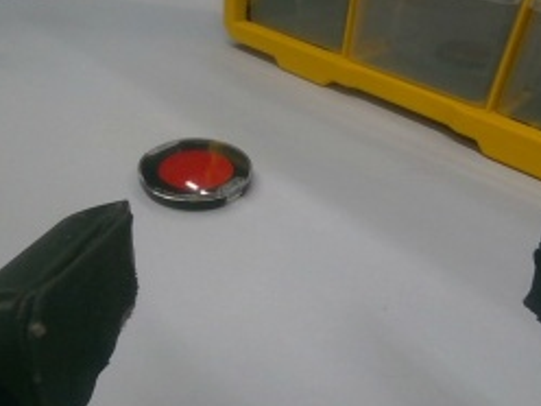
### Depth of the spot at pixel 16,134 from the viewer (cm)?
Approximately 29.4 centimetres.

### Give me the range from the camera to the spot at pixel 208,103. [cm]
Approximately 34.7 centimetres.

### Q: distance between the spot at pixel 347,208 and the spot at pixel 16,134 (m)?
Approximately 0.207 metres.

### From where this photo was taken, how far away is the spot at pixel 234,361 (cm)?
Approximately 17.2 centimetres.

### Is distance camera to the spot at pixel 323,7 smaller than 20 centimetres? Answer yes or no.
No.

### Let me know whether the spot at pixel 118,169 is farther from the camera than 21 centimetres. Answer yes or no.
Yes.

